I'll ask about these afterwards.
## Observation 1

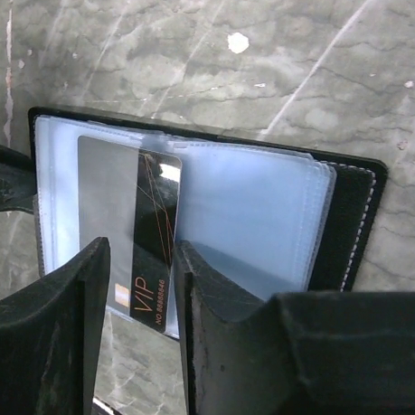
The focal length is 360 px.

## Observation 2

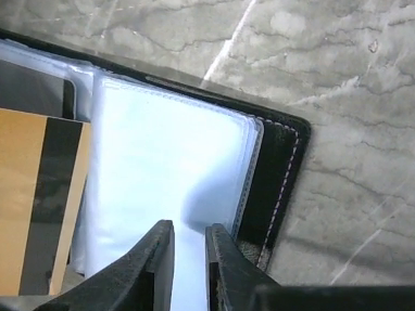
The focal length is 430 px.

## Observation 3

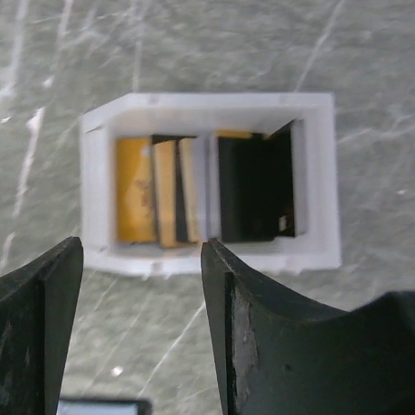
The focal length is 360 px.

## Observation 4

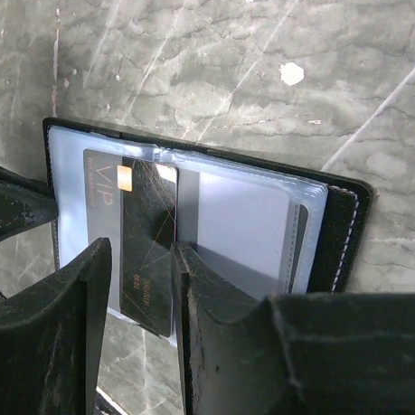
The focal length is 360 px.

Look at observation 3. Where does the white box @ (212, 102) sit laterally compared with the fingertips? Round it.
My estimate is 0.04 metres right.
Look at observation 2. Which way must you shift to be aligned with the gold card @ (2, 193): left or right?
I'm going with left.
